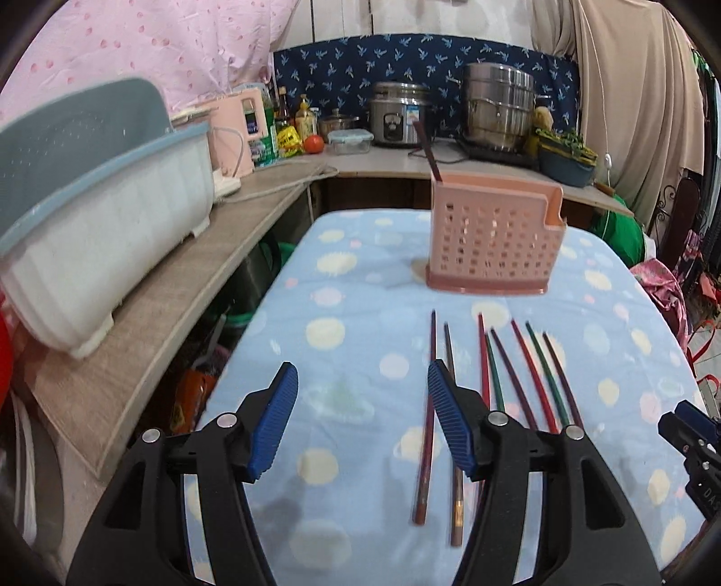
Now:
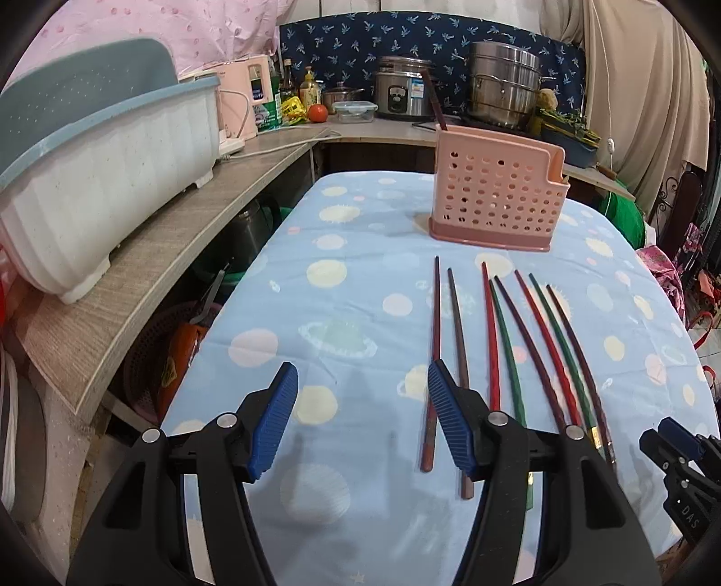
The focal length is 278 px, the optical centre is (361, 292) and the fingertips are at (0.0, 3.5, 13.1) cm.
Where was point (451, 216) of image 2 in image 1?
[448, 266]
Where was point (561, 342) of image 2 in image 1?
[554, 394]
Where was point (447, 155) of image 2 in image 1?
[442, 208]
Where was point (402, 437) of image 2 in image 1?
[398, 495]
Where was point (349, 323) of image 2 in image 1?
[347, 387]
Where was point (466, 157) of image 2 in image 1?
[462, 208]
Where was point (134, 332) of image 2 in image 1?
[144, 399]
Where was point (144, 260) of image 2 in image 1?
[148, 321]
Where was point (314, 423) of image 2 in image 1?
[317, 484]
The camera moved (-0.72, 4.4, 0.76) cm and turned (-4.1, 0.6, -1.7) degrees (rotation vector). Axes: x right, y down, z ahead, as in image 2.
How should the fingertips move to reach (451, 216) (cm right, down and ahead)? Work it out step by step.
Match in image 1: (448, 266)
Lens distortion: too large to triangulate
Estimated depth: about 33.2 cm
Right of the camera: about 11.5 cm
Down from the camera: about -9.6 cm
Offset = (right, down, depth) - fingertips = (11.5, -9.6, 33.2) - (0.0, 3.5, 13.1) = (11.5, -13.1, 20.1) cm
Would the fingertips close on that exact spot? no
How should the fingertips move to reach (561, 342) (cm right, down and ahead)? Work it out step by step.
Match in image 1: (554, 394)
Lens distortion: too large to triangulate
Estimated depth: about 22.3 cm
Right of the camera: about 20.1 cm
Down from the camera: about 5.1 cm
Offset = (right, down, depth) - fingertips = (20.1, 5.1, 22.3) - (0.0, 3.5, 13.1) = (20.1, 1.6, 9.2) cm
Would the fingertips close on that exact spot? no
